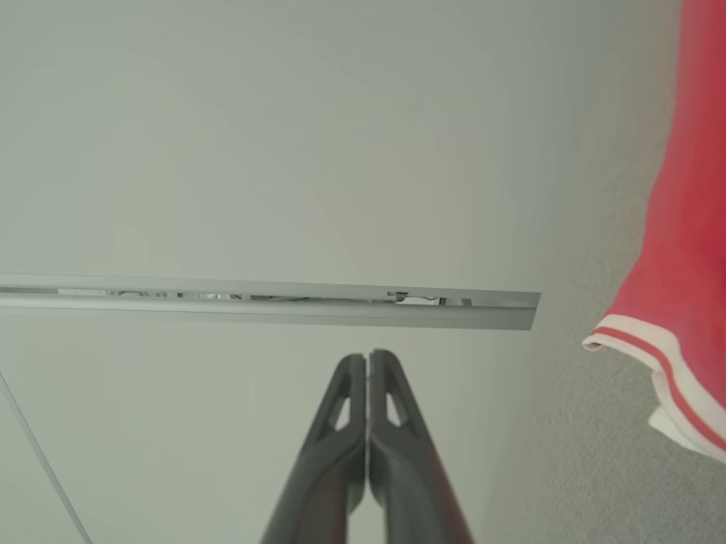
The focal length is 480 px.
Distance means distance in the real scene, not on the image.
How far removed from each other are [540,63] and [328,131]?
0.281 metres

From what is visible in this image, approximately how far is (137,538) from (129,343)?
61.7 cm

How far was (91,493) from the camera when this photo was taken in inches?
41.41

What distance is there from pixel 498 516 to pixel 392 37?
1.891 feet

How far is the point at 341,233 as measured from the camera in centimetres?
73.6

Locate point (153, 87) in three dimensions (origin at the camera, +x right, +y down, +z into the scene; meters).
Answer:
(-0.278, -0.242, 0.653)

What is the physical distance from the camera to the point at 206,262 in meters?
0.773

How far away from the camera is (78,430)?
0.966m

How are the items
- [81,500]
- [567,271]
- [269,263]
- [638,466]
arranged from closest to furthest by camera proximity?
[638,466] < [567,271] < [269,263] < [81,500]

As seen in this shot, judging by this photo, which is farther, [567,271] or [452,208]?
[452,208]

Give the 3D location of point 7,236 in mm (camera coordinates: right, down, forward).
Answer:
(-573, -57, 766)

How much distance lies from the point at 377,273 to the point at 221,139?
0.298m

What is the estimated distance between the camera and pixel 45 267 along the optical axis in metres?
0.791

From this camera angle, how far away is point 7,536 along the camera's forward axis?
107.2 cm

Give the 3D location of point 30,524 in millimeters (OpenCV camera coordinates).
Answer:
(-799, 601, 1063)

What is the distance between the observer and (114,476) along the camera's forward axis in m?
1.023

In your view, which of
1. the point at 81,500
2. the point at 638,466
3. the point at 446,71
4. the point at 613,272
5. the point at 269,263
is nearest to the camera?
the point at 638,466

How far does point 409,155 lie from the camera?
0.678 m

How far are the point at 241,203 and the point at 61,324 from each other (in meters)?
0.424

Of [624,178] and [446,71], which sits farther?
[446,71]

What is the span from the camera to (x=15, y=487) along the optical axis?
3.447 ft

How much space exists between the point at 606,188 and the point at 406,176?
0.391 metres

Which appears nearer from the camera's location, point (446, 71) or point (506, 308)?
point (446, 71)
